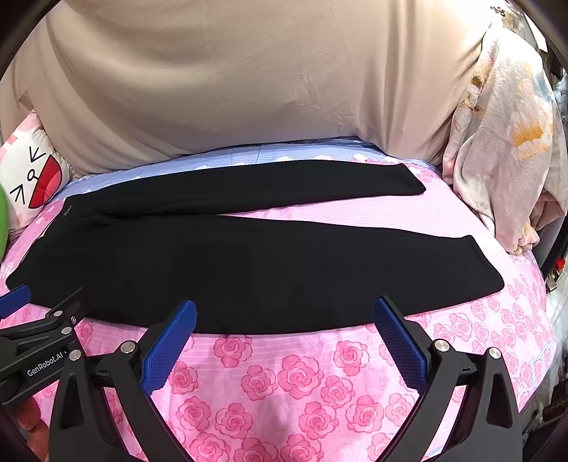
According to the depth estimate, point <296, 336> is nineteen centimetres from the camera.
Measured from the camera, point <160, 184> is thirty-three centimetres away.
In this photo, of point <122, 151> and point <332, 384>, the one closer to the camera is point <332, 384>.
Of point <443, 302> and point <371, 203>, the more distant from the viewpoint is point <371, 203>.
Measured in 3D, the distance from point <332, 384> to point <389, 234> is twenty-two centimetres.
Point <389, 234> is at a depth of twenty-nine centimetres.
